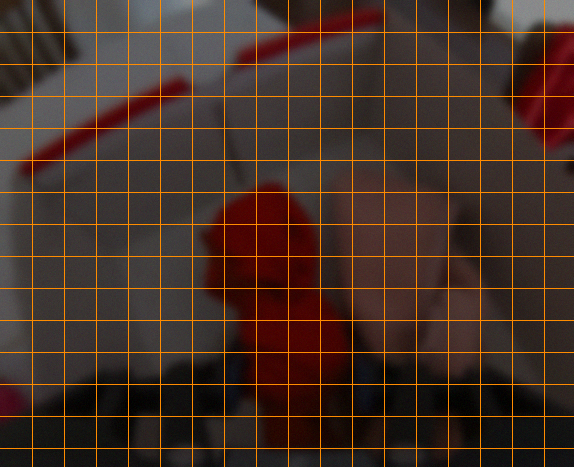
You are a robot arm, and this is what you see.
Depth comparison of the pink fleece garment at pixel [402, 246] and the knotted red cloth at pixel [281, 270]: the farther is the pink fleece garment.
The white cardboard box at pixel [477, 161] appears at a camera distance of 17cm.
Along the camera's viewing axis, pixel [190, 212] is 24cm out.
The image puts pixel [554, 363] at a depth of 16cm.
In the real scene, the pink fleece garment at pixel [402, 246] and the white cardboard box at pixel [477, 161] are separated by 6cm, point to point.
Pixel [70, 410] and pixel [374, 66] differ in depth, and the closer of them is pixel [70, 410].
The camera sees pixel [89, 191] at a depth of 18cm.
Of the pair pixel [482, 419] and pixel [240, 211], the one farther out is pixel [240, 211].
